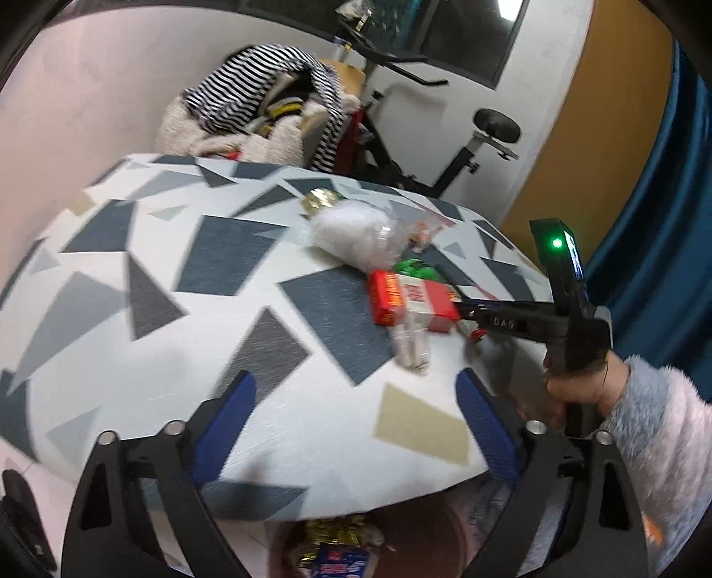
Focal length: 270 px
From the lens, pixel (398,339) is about two hundred thirty-four millimetres away.
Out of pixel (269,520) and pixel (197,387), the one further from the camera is pixel (197,387).
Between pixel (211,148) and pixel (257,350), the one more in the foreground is pixel (257,350).
